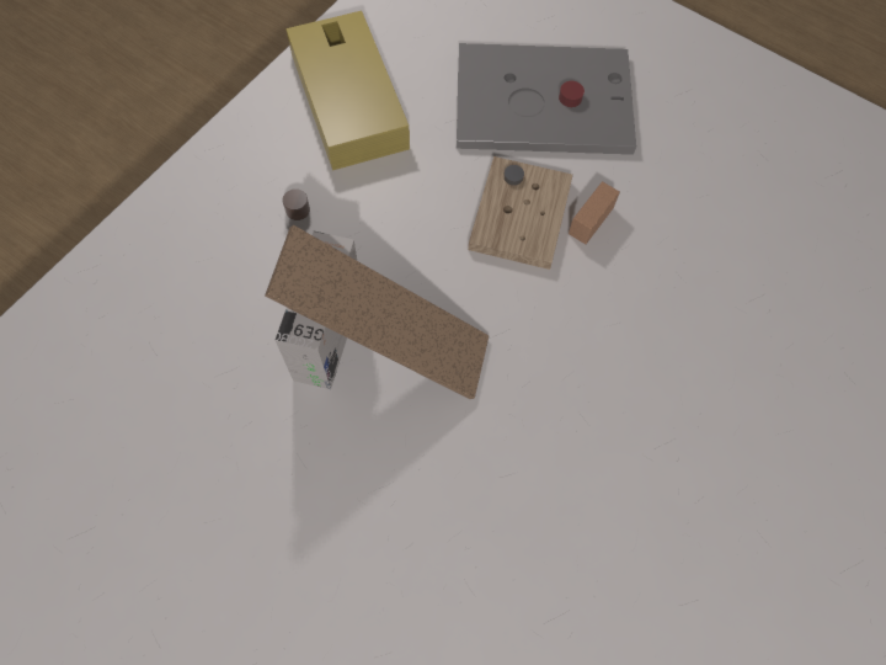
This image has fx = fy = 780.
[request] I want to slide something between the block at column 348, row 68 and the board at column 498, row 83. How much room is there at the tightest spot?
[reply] roughly 6 cm
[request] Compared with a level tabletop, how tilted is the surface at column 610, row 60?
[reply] roughly 0°
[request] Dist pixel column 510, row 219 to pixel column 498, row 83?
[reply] roughly 20 cm
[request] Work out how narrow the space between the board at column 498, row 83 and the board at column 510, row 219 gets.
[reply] roughly 2 cm
